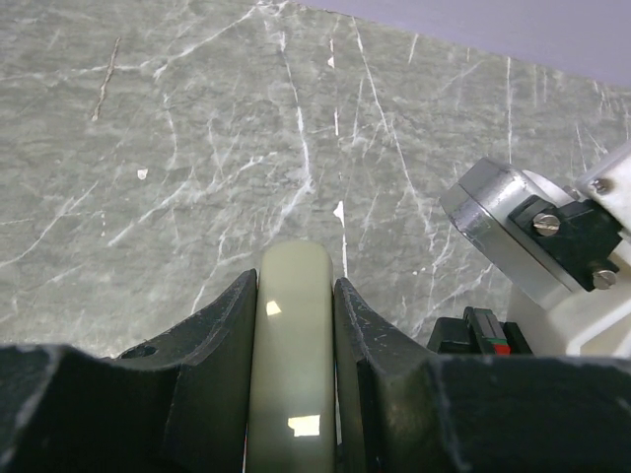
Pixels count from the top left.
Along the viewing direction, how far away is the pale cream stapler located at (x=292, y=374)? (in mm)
About 121 mm.
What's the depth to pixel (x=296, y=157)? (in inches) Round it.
About 15 in from the camera.
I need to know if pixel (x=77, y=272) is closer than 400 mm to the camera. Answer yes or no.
Yes.
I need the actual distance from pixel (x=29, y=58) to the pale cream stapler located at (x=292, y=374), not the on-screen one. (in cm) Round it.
The distance is about 39 cm.
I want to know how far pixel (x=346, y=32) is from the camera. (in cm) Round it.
About 47 cm from the camera.
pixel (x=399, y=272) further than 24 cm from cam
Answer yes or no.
Yes.
